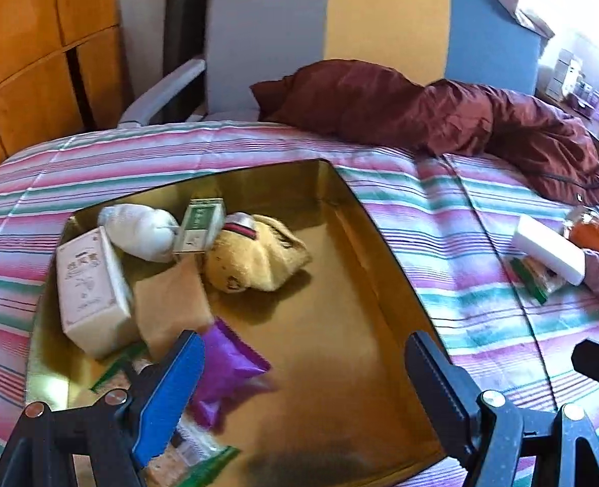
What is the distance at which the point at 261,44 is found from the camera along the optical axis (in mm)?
808

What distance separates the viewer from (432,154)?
407 mm

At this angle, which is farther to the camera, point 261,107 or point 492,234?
point 261,107

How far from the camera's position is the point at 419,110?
35.4 centimetres

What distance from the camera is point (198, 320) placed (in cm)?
19.8

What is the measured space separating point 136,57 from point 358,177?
1.26 metres

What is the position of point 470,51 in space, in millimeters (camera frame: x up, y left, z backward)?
(607, -536, -736)

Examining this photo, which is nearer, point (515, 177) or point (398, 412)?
point (398, 412)

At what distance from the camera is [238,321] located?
238mm

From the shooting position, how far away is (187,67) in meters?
0.79

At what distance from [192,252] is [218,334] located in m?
0.08

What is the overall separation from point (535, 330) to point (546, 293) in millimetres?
44

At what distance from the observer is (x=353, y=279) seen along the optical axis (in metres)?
0.27

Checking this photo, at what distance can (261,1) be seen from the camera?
2.374ft

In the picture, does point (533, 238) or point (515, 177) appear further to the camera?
point (515, 177)

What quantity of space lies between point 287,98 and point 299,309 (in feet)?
1.18

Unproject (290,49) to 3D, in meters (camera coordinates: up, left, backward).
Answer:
(0.585, 0.030, -0.811)
